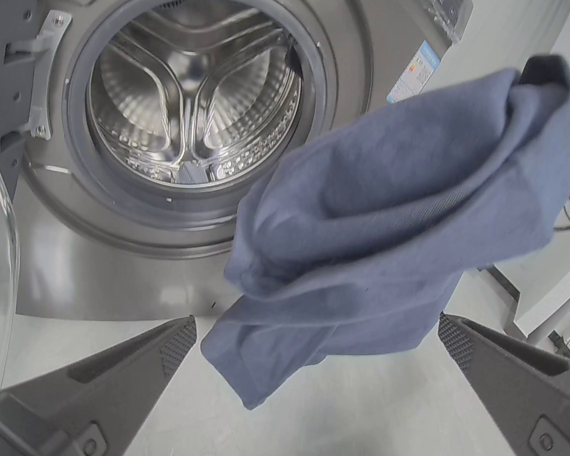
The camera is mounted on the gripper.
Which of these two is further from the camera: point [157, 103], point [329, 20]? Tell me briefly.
It's point [157, 103].

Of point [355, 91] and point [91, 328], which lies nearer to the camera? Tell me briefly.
Point [355, 91] is the nearer one.

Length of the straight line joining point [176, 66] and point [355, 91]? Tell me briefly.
roughly 0.37 m

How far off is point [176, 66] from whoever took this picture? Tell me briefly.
The depth is 0.44 m.

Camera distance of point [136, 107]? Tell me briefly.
Close to 0.47 m.

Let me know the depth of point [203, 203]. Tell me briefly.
The depth is 0.41 m.

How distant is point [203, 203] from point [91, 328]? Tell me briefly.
About 0.36 m, straight-line.

